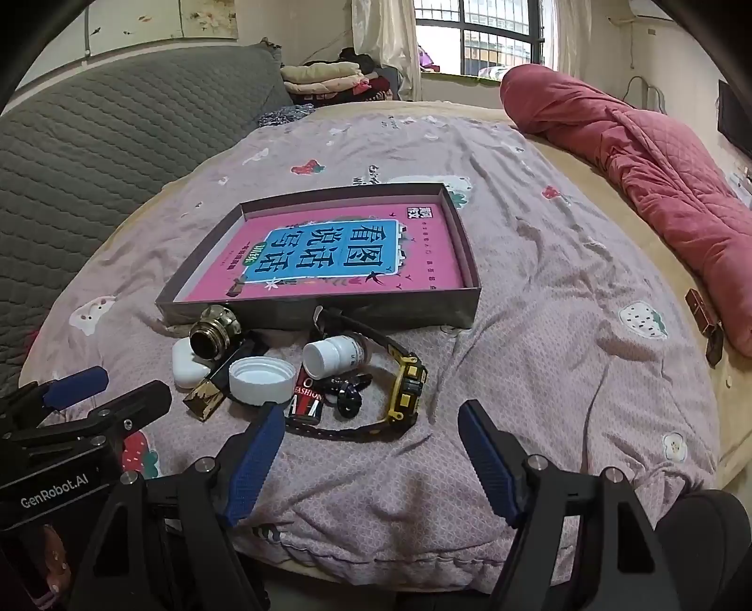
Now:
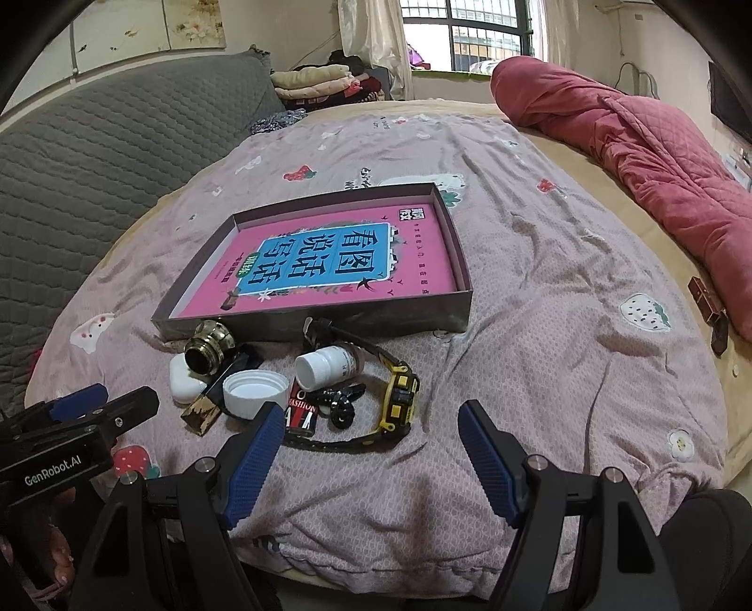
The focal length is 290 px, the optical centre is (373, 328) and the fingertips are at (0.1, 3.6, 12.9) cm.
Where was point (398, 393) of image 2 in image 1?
[408, 382]
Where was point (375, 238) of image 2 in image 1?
[383, 234]
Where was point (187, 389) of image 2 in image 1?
[190, 374]
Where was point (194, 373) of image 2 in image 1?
[199, 358]
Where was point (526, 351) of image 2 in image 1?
[529, 350]
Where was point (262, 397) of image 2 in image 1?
[268, 383]
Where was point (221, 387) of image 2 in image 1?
[227, 373]
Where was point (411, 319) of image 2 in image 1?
[419, 313]
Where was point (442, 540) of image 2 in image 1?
[446, 530]
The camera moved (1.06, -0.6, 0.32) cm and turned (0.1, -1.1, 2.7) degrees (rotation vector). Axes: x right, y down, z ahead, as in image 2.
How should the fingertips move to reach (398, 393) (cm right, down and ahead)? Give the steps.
Match in image 1: (408, 382)
Lens distortion: small
Without the rotation = (408, 382) rotated by (-0.1, 1.1, -2.7) degrees = (416, 381)
Parallax in x = 416 - 398 = 18 px
Pixels from centre = 416 - 373 = 43 px
Depth = (focal length * move right - pixels from centre * move ahead) / parallax = (290 * 1.06 - 43 * 0.32) / 18 = (307.4 - 13.76) / 18 = 293.64 / 18 = 16.3 cm
Right of the camera = (x - centre x) * depth / focal length = (398 - 373) * 16.3 / 290 = 1.4 cm
Down from the camera = (y - centre y) * depth / focal length = (393 - 328) * 16.3 / 290 = 3.7 cm
Offset = (right, down, depth) - fingertips = (1.4, 3.7, 16.3) - (0.1, 3.6, 12.9) = (1.3, 0.1, 3.4) cm
Would closing now pinch that exact spot? no
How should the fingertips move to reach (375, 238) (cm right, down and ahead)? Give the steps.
Match in image 1: (383, 234)
Lens distortion: small
Without the rotation = (383, 234) rotated by (-0.1, 1.1, -2.7) degrees = (384, 234)
Parallax in x = 384 - 375 = 9 px, too small to triangulate
Depth by eye ~ 31.5 cm
Right of the camera ~ 0.2 cm
Down from the camera ~ -10.1 cm
Offset = (right, down, depth) - fingertips = (0.2, -10.1, 31.5) - (0.1, 3.6, 12.9) = (0.1, -13.7, 18.6) cm
Would closing now pinch that exact spot? no
